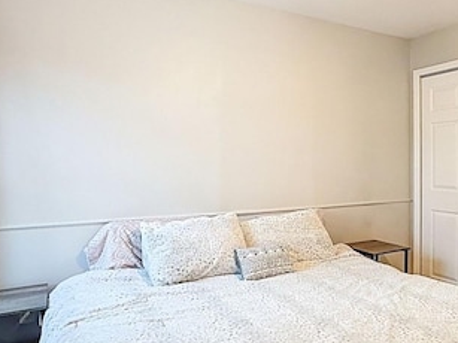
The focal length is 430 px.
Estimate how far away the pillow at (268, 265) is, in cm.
242.8
